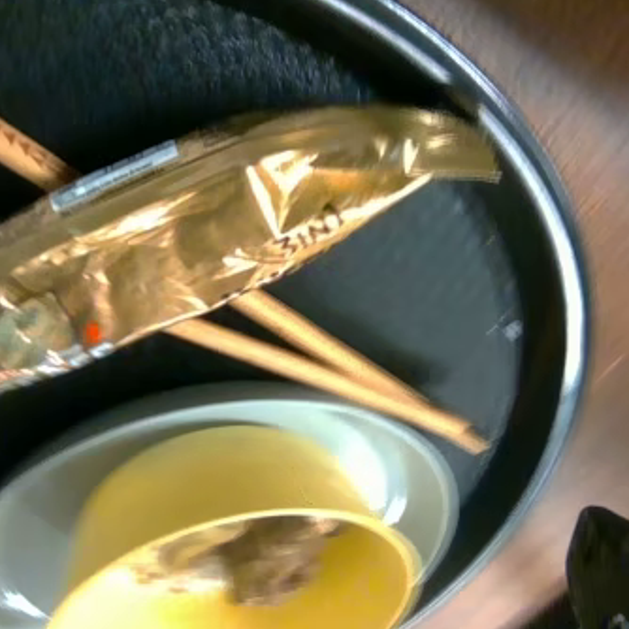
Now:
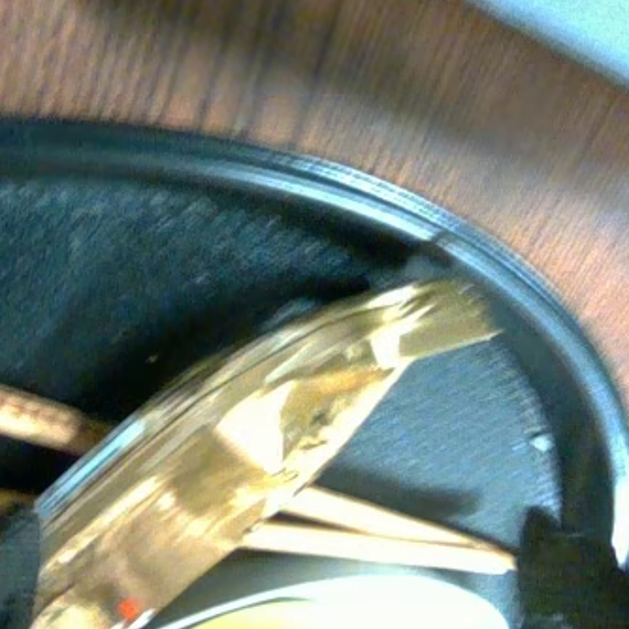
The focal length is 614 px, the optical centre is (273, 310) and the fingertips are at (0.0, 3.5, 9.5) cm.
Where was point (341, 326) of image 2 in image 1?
[374, 123]
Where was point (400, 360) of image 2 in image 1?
[417, 171]
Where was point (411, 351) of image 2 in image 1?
[428, 167]
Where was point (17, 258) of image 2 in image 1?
[113, 44]
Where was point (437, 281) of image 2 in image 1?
[465, 130]
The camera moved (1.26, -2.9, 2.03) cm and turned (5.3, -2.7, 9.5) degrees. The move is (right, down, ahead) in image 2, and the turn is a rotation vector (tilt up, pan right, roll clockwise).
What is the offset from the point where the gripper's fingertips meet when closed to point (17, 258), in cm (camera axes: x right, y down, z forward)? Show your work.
Same point in image 1: (113, 44)
Lens distortion: small
Without the rotation = (113, 44) rotated by (-5.3, 2.7, -9.5) degrees = (113, 138)
Parallax in y = 138 − 258 = -120 px
Pixels from centre = 138 − 310 = -172 px
Depth = (focal length × move down − pixels from centre × move ahead) / parallax = (614 × (-2.9) − (-172) × 2.03) / (-120) = (-1780.6 − (-349.16)) / (-120) = -1431.44 / (-120) = 11.9 cm
Right of the camera = (x − centre x) × depth / focal length = (17 − 273) × 11.9 / 614 = -5.0 cm
Down from the camera = (y − centre y) × depth / focal length = (258 − 310) × 11.9 / 614 = -1.0 cm
Offset = (right, down, depth) − fingertips = (-5.0, -1.0, 11.9) − (0.0, 3.5, 9.5) = (-5.0, -4.5, 2.4) cm
Is that point where the fingertips would close? no
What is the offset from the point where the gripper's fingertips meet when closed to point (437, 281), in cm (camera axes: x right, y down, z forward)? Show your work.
Same point in image 1: (465, 130)
Lens distortion: small
Without the rotation = (465, 130) rotated by (-5.3, 2.7, -9.5) degrees = (464, 157)
Parallax in y = 157 − 281 = -124 px
Pixels from centre = 157 − 310 = -153 px
Depth = (focal length × move down − pixels from centre × move ahead) / parallax = (614 × (-2.9) − (-153) × 2.03) / (-124) = (-1780.6 − (-310.59)) / (-124) = -1470.01 / (-124) = 11.9 cm
Right of the camera = (x − centre x) × depth / focal length = (437 − 273) × 11.9 / 614 = 3.2 cm
Down from the camera = (y − centre y) × depth / focal length = (281 − 310) × 11.9 / 614 = -0.6 cm
Offset = (right, down, depth) − fingertips = (3.2, -0.6, 11.9) − (0.0, 3.5, 9.5) = (3.2, -4.1, 2.4) cm
Is that point where the fingertips would close? no
